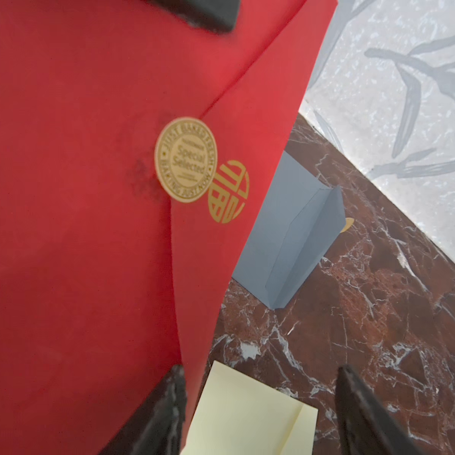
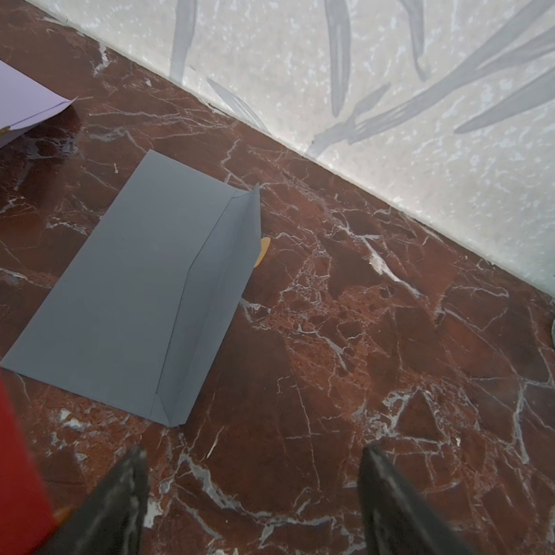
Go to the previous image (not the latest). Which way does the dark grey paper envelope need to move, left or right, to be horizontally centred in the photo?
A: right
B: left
B
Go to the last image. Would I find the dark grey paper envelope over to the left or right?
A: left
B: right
A
